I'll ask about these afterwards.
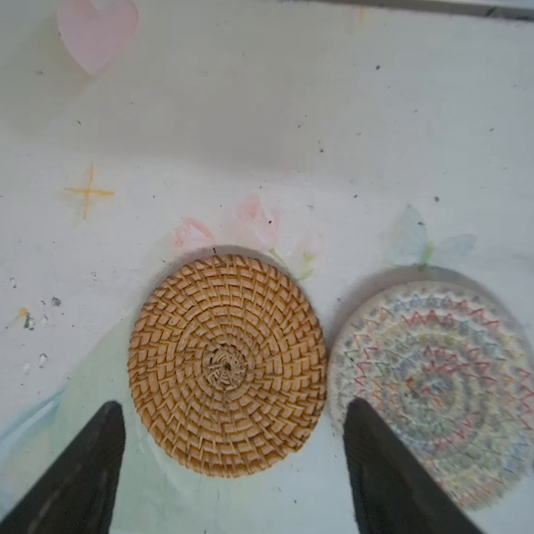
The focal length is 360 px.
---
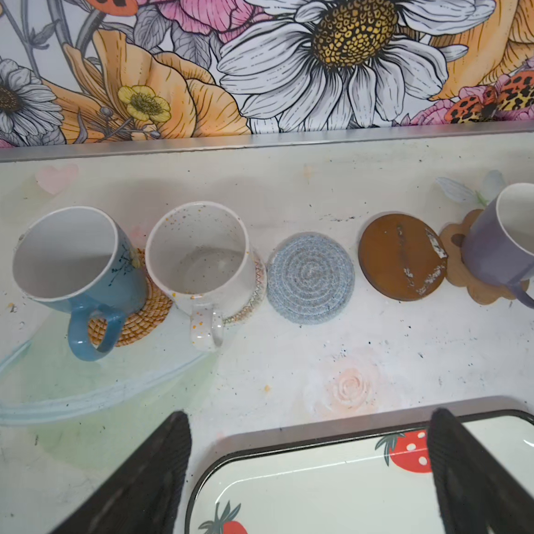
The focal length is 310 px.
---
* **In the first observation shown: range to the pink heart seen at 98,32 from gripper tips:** 221 millimetres
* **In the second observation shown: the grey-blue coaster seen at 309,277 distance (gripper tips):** 280 millimetres
